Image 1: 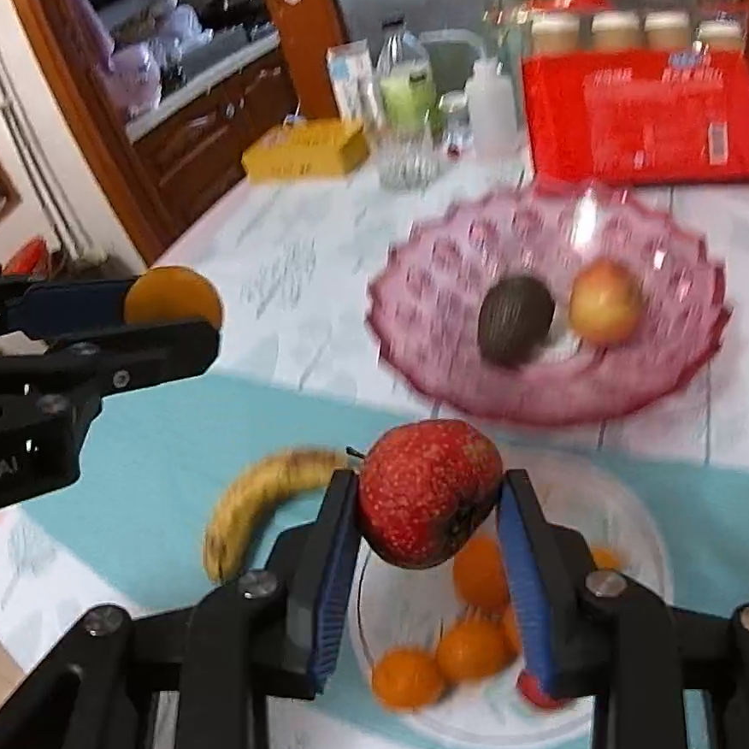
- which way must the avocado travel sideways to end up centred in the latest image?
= left
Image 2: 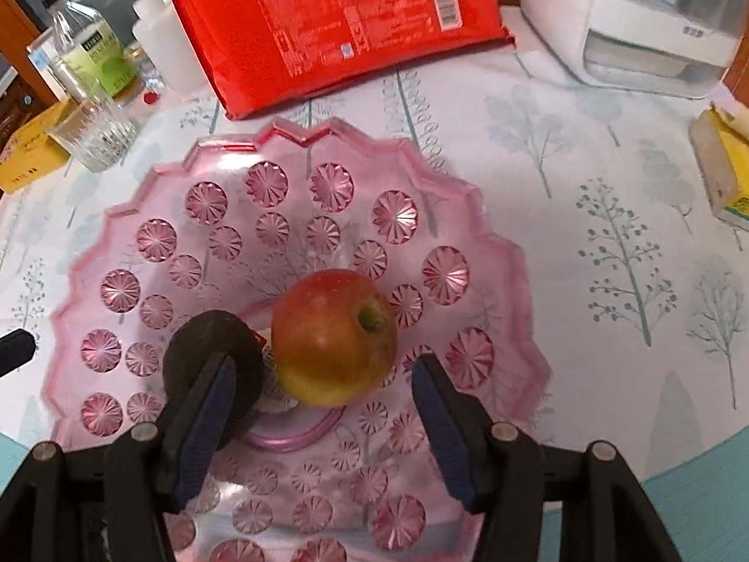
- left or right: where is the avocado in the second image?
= left
